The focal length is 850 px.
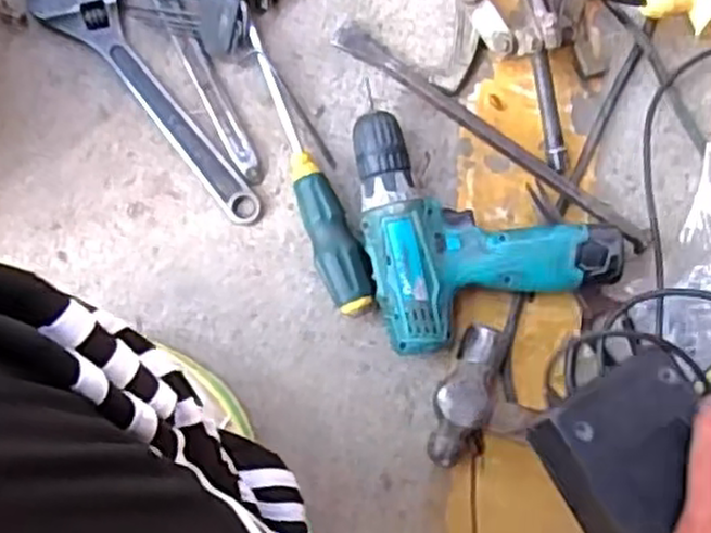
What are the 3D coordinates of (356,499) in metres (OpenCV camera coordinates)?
(0.001, 0.183, 0.658)

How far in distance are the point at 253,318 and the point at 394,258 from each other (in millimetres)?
121

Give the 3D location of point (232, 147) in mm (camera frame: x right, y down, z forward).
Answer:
(-95, -93, 667)

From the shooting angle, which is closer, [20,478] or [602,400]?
[20,478]

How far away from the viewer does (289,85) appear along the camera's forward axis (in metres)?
0.68

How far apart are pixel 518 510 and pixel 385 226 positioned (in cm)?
25.3

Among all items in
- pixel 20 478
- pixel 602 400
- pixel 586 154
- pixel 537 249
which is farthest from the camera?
pixel 586 154

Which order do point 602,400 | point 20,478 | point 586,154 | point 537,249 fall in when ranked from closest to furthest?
point 20,478 < point 602,400 < point 537,249 < point 586,154

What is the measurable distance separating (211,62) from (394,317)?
24.9 cm

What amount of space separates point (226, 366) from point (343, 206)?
0.15 metres

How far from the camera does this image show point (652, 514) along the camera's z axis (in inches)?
19.07

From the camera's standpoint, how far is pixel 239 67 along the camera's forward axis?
677mm

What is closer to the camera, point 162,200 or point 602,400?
point 602,400

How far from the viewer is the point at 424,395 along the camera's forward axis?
0.67 metres

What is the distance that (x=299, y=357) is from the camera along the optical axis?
0.66 meters

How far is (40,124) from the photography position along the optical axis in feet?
2.17

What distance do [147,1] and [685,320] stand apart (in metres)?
0.50

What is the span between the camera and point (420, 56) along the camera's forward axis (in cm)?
69.5

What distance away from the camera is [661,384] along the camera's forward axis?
1.684ft

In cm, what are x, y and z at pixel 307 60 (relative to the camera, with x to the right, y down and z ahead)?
(-3.8, -16.5, 68.6)

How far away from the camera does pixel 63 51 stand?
663mm

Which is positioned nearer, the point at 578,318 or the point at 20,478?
the point at 20,478

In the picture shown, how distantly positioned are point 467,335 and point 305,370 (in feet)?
0.42
